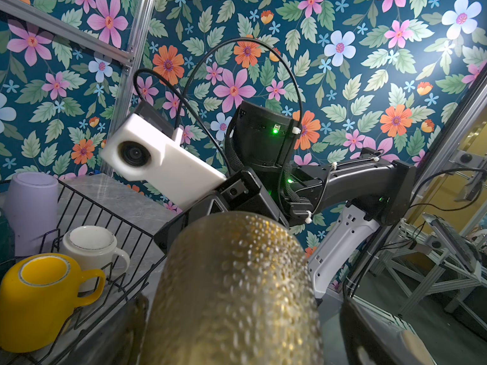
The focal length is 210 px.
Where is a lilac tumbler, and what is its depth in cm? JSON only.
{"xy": [30, 203], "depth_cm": 36.4}
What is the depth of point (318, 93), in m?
0.672
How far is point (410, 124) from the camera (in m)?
0.645
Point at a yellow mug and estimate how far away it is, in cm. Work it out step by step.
Location: (39, 299)
Edge pixels: (12, 267), (64, 322)
Size in the image = √((64 − 12)² + (322 − 267)²) = 76 px
Actual size ≈ 9.6 cm
Depth = focal length × actual size / size in the image = 210 × 9.6 / 76 = 26.5 cm
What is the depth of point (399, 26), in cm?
59.4
